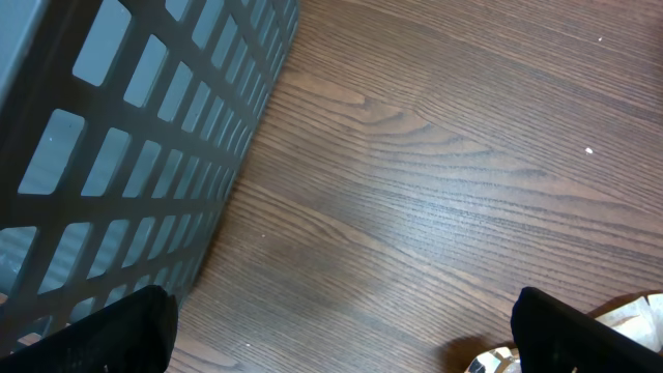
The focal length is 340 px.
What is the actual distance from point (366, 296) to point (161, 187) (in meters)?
0.218

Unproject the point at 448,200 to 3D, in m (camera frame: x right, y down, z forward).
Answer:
(0.110, 0.013, 0.323)

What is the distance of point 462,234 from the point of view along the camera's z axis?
1.049 ft

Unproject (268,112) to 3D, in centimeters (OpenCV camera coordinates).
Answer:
(-6.4, -7.5, 33.8)

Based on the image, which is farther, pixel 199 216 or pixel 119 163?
pixel 199 216

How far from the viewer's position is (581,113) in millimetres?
323

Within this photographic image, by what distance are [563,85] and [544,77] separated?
0.019 metres

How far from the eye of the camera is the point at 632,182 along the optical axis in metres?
0.316

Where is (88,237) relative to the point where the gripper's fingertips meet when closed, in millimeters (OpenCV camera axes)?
(-94, -14, 34)

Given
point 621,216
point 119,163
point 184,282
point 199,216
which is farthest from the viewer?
point 621,216

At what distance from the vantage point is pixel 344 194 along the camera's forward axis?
0.328 m

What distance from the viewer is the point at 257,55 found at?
8.99 inches

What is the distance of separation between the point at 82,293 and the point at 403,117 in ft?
0.927

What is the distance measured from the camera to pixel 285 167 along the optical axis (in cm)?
33.3

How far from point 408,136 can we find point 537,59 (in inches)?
5.84

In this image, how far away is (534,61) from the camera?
32.9 cm

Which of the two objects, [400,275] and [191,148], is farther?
[400,275]

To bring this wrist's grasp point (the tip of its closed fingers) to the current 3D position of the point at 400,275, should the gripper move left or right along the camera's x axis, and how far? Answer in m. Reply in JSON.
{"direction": "right", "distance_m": 0.065}

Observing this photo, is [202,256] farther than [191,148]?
Yes

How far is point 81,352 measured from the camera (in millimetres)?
63

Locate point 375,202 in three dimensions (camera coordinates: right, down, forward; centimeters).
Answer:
(4.1, 1.5, 32.6)

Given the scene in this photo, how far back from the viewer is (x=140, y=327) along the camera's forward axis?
0.081 m

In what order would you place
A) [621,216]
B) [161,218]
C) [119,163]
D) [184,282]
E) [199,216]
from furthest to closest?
1. [621,216]
2. [184,282]
3. [199,216]
4. [161,218]
5. [119,163]

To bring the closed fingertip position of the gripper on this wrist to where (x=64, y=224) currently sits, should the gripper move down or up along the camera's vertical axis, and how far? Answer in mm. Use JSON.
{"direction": "up", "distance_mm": 21}

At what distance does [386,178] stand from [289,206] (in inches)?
3.88

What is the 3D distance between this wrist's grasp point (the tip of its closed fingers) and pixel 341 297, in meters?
0.237

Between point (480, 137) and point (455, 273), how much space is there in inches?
5.22
